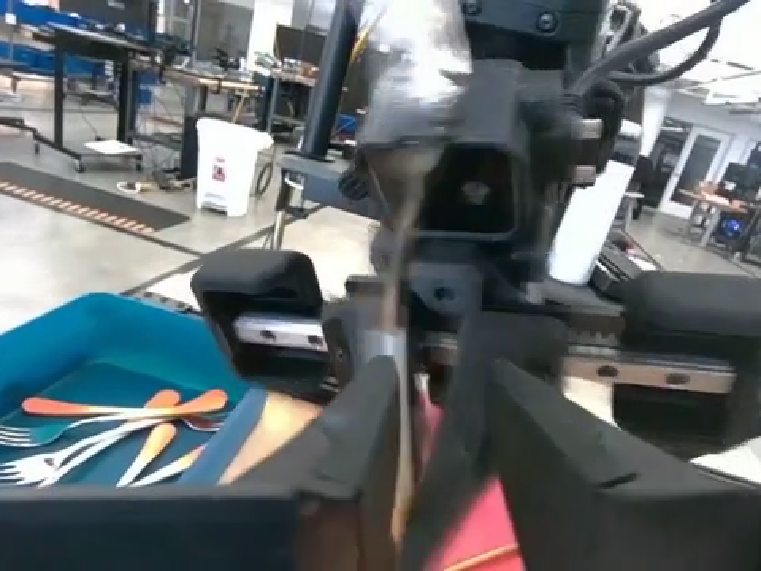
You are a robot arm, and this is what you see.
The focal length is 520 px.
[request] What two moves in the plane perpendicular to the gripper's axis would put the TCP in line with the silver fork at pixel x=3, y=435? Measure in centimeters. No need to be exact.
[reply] 29 cm to the left / 17 cm down
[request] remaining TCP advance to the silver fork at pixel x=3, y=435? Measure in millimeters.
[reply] 209 mm
